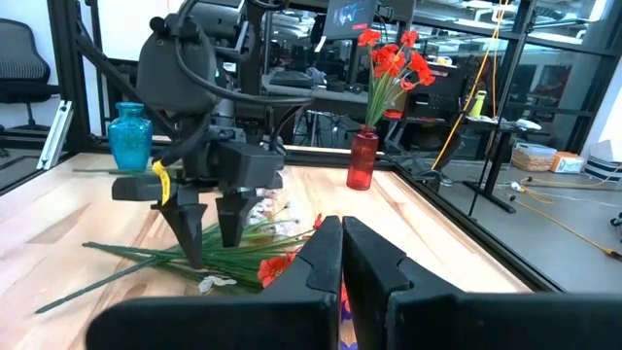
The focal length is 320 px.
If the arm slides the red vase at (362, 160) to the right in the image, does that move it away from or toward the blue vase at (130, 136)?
Away from
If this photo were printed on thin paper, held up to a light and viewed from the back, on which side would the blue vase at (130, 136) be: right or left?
Right
